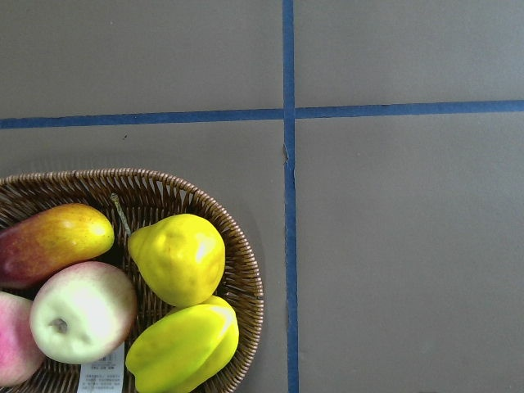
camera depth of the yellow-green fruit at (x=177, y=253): 11.1 in.
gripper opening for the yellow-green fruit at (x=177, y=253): 2.6 in.
